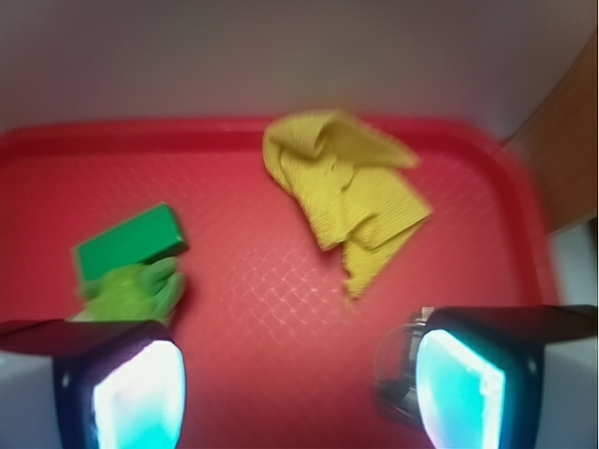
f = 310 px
Tell me how far into the scene the spot at (298, 307) sits, measured from the camera.
A: 17.9cm
B: 8.1cm
C: 5.4cm
D: 12.0cm
-> A
If you measured straight from the spot at (298, 307) to the spot at (124, 203) with a ruler, what would you get?
A: 25.0cm
B: 3.9cm
C: 13.4cm
D: 7.2cm
-> C
Camera-to-spot at (263, 373) range?
A: 16.7cm
B: 72.0cm
C: 44.3cm
D: 27.2cm
-> A
Using depth, how far is the spot at (389, 416) from the spot at (308, 361)?
A: 3.5cm
B: 7.7cm
C: 2.3cm
D: 5.1cm
-> D
Along the viewing direction, how far away is the spot at (48, 276)?
A: 13.5cm
B: 18.9cm
C: 9.6cm
D: 6.8cm
-> B
